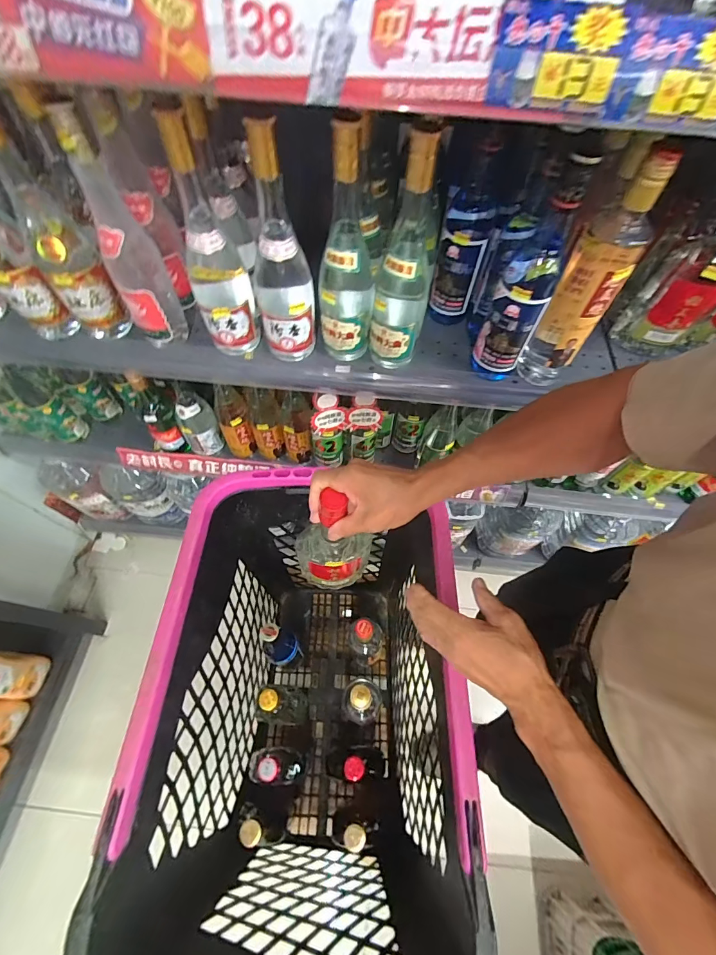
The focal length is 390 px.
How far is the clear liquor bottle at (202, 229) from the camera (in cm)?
46.8
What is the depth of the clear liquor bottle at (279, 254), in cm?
46.3
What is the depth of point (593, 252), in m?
0.43
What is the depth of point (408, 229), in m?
0.43
